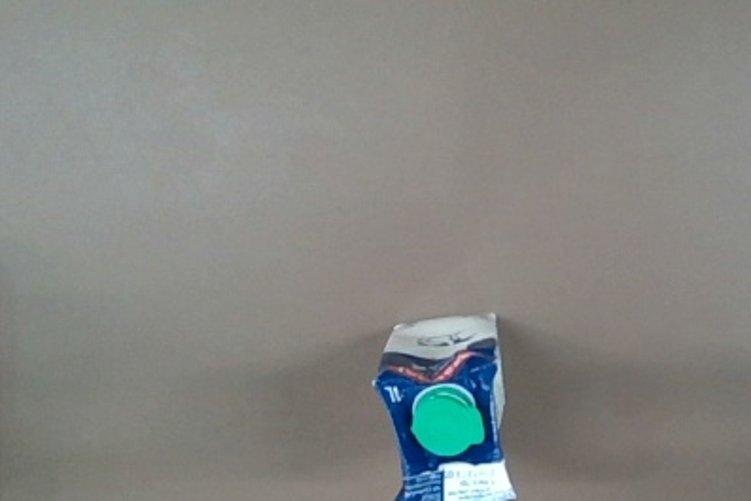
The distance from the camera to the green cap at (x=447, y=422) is 0.35 meters.
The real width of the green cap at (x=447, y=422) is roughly 0.03 meters.
